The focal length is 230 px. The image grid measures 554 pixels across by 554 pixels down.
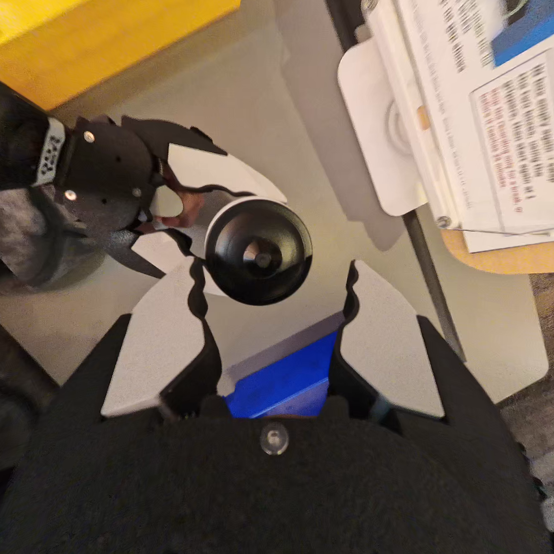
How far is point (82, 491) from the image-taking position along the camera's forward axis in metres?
0.04

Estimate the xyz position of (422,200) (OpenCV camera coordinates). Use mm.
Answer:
(220, -116, 353)

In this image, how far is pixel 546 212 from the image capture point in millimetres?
189

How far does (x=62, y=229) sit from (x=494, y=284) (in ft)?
2.08

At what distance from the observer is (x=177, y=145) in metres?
0.16

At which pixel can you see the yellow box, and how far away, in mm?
[90, 39], 216 mm

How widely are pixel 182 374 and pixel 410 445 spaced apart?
5.7cm

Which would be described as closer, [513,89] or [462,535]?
[462,535]

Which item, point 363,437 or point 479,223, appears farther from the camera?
point 479,223

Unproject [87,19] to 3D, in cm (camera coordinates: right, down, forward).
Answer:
(-16.1, -21.9, 19.7)

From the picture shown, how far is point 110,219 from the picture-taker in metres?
0.17

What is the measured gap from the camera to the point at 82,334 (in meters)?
0.33

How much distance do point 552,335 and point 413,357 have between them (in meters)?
2.00

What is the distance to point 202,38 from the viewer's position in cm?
27.7

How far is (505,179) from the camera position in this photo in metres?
0.19

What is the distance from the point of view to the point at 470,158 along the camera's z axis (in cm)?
20.1

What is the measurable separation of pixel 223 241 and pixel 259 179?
0.07 meters

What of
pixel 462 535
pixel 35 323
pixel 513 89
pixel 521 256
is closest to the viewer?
pixel 462 535
